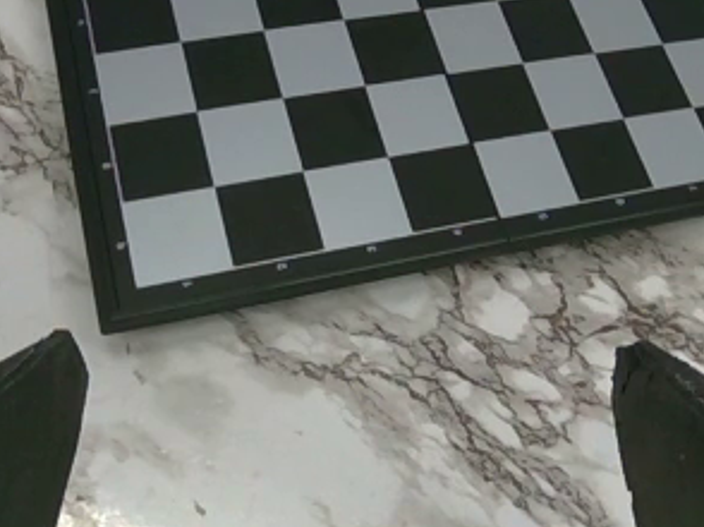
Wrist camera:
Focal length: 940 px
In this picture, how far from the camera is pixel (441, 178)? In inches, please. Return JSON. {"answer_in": 15.0}
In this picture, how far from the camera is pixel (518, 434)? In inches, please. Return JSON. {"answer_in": 14.1}
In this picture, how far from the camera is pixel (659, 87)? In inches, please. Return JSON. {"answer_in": 16.3}
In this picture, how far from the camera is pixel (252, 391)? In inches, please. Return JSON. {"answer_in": 14.0}
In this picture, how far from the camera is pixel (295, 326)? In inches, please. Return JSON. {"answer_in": 14.5}
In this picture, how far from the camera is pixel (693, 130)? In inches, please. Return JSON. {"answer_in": 16.0}
